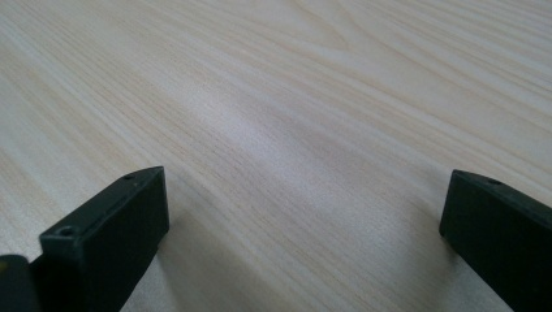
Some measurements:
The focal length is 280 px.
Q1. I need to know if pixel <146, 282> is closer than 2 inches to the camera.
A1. No.

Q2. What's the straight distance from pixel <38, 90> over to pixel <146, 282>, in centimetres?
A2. ~10.1 centimetres.

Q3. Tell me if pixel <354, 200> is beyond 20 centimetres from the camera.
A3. No.

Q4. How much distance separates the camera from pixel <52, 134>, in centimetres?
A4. ~11.4 centimetres.

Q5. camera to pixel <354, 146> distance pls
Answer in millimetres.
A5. ~112 millimetres.

